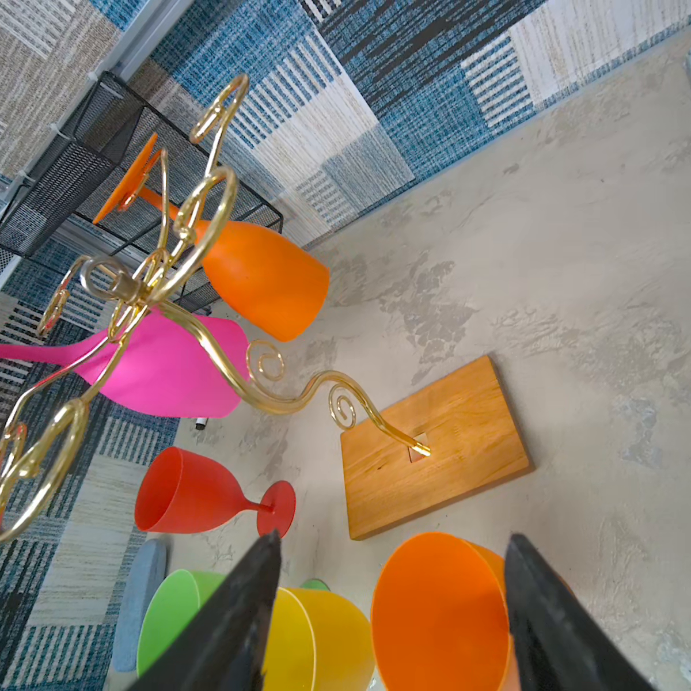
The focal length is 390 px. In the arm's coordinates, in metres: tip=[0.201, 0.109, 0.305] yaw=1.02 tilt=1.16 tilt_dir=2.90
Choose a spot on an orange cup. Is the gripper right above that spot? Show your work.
Orange cup: pixel (441, 637)
Going straight down, the gripper lands at: (608, 600)
Offset right in the picture ~ -0.083 m
Offset up in the picture ~ -0.018 m
Picture right, in the arm's axes = (cos(yaw), sin(yaw)) = (cos(1.02), sin(1.02)) = (0.523, 0.852)
Picture up, in the arm's axes = (-sin(yaw), cos(yaw)) = (-0.852, 0.523)
Move = offset right * picture right + offset up * picture up = -0.083 * (0.523, 0.852) + (-0.018) * (-0.852, 0.523) = (-0.028, -0.080) m
Target = tip + move = (0.201, 0.109) + (-0.028, -0.080) = (0.173, 0.029) m
Distance to move = sqrt((-0.028)**2 + (-0.080)**2) = 0.085 m
Lined up (within 0.02 m)? 0.085 >= 0.02, so no
